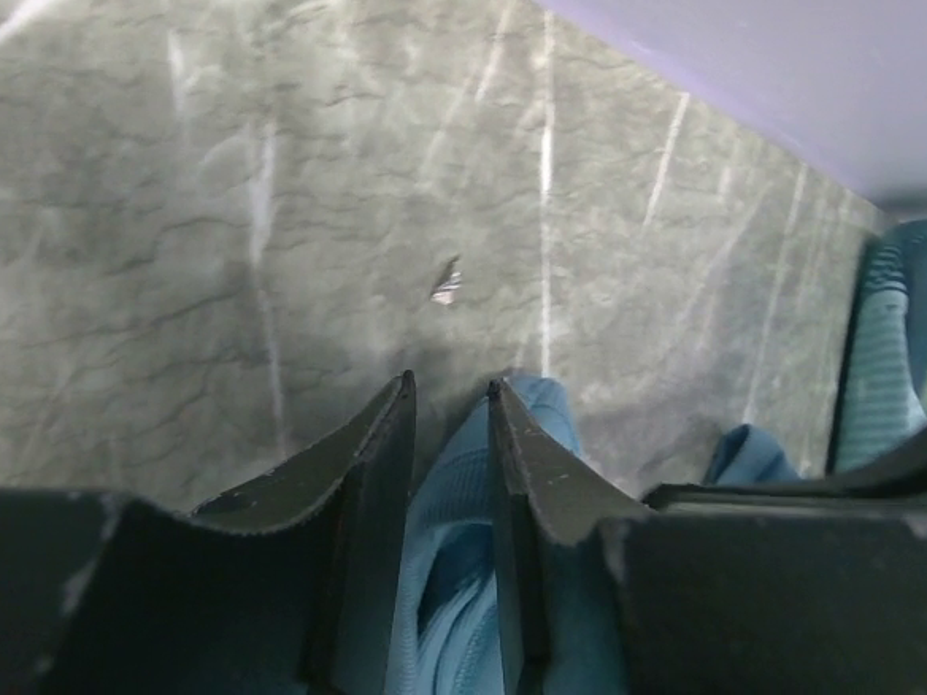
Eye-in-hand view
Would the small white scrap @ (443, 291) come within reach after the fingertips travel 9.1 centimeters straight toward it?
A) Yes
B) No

A) Yes

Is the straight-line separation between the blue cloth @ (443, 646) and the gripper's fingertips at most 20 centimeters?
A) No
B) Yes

B) Yes

